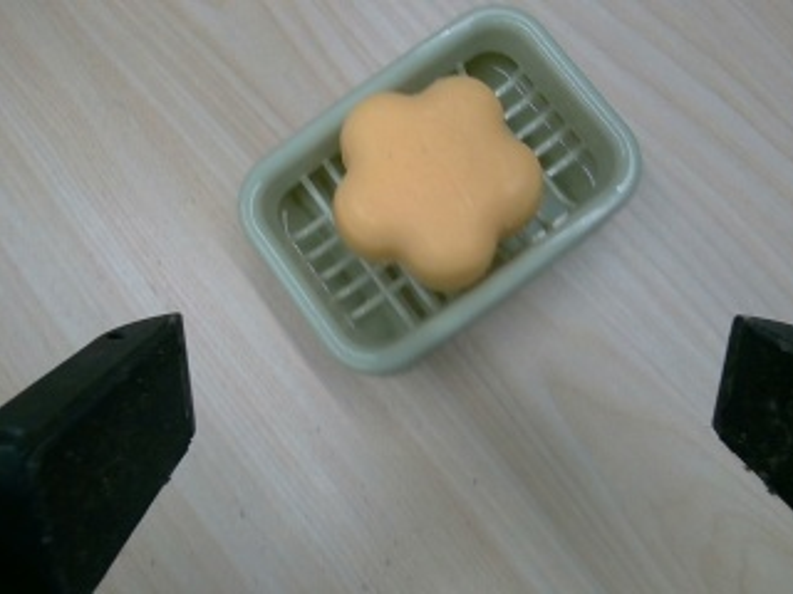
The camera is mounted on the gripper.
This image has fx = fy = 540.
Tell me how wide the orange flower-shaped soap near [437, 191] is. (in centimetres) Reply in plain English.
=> For the orange flower-shaped soap near [437, 191], the width is 6.0 cm.
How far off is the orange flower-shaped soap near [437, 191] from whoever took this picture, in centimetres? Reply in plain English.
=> As far as I can tell, the orange flower-shaped soap near [437, 191] is 15.9 cm from the camera.
